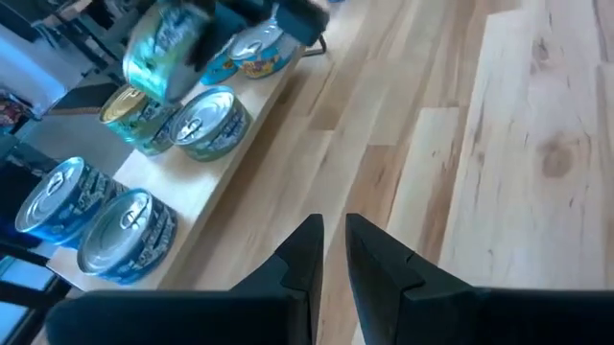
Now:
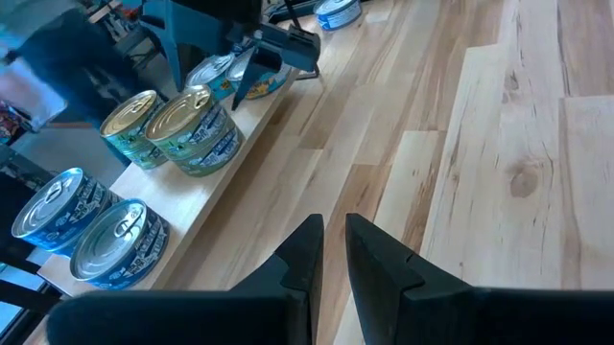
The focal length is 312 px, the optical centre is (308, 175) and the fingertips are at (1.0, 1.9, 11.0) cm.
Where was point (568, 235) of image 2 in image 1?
[609, 217]
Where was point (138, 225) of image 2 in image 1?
[145, 216]
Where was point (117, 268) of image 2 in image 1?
[125, 261]
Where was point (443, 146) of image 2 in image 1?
[466, 123]
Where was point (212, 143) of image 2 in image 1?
[220, 125]
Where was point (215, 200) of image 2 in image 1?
[223, 186]
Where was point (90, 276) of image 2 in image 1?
[98, 270]
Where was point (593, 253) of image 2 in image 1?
out of view
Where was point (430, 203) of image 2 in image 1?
[453, 186]
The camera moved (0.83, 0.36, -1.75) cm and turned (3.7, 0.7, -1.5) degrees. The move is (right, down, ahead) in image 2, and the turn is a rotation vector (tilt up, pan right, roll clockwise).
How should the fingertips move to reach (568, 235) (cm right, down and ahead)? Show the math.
Match in image 1: (609, 217)
Lens distortion: small
With the camera's turn undone = (609, 217) rotated by (-3.7, -0.7, 1.5) degrees = (604, 245)
Disparity in x = 604 - 568 = 36 px
Pixels from centre = 604 - 308 = 296 px
Depth = (focal length * move right - pixels from centre * move ahead) / disparity = (312 * 0.83 - 296 * (-1.75)) / 36 = (258.96 - (-518)) / 36 = 776.96 / 36 = 21.6 cm
Right of the camera: about 18.2 cm
Down from the camera: about 4.2 cm
Offset = (right, down, depth) - fingertips = (18.2, 4.2, 21.6) - (1.0, 1.9, 11.0) = (17.2, 2.3, 10.6) cm
Would closing now pinch that exact spot? no
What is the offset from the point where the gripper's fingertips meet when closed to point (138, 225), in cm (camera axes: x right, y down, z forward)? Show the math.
Match in image 1: (145, 216)
Lens distortion: small
With the camera's turn undone = (145, 216) rotated by (-3.7, -0.7, 1.5) degrees = (137, 233)
Disparity in y = 233 - 225 = 8 px, too small to triangulate
Depth by eye: about 28.4 cm
Right of the camera = (x - centre x) * depth / focal length = (138 - 308) * 28.4 / 312 = -15.5 cm
Down from the camera = (y - centre y) * depth / focal length = (225 - 175) * 28.4 / 312 = 4.6 cm
Offset = (right, down, depth) - fingertips = (-15.5, 4.6, 28.4) - (1.0, 1.9, 11.0) = (-16.5, 2.7, 17.4) cm
Would closing now pinch that exact spot? no
